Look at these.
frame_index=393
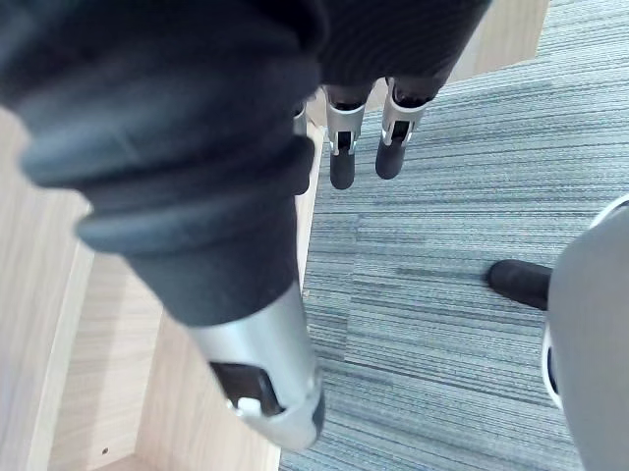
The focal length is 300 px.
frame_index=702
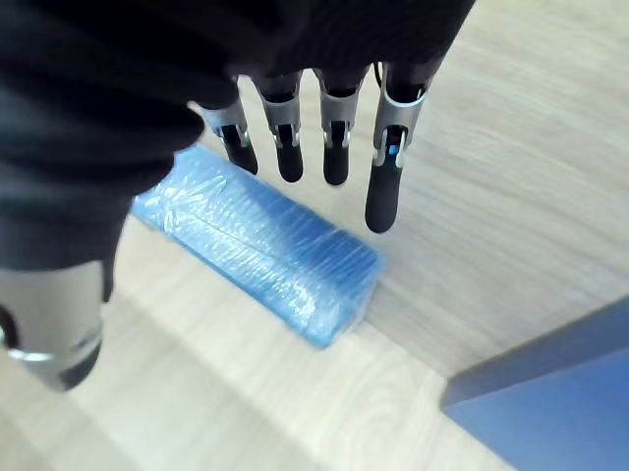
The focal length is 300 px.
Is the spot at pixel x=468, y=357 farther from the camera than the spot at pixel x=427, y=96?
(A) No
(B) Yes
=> (B) Yes
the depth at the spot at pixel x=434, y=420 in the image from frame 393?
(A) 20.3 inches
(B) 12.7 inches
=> (A) 20.3 inches
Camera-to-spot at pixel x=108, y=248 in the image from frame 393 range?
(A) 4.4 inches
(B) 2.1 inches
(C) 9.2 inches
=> (B) 2.1 inches
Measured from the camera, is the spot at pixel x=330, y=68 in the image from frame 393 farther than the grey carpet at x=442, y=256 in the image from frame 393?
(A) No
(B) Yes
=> (A) No
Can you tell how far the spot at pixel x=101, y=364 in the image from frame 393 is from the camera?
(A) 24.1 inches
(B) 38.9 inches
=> (A) 24.1 inches
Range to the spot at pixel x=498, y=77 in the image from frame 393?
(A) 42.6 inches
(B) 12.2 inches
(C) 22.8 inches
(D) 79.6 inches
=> (C) 22.8 inches
